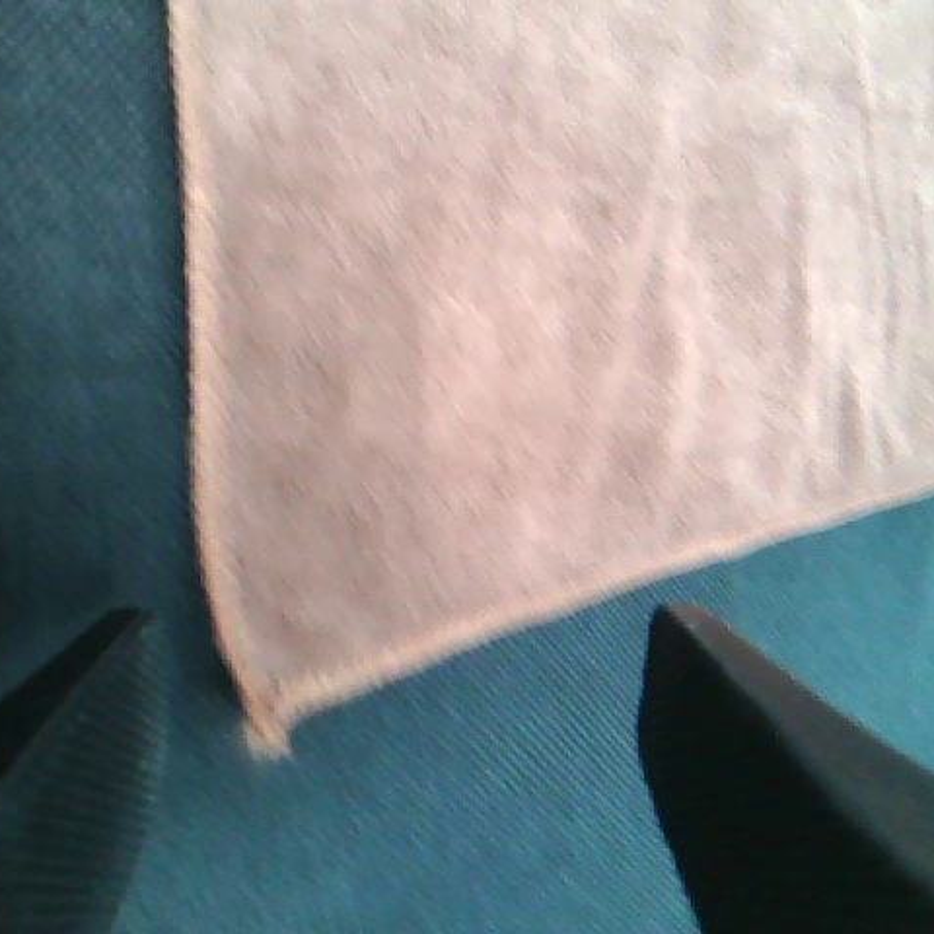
axial distance tip to the towel at pixel (563, 331):
91 mm
offset from gripper axis to the towel at pixel (563, 331):
right by 35 mm, up by 20 mm
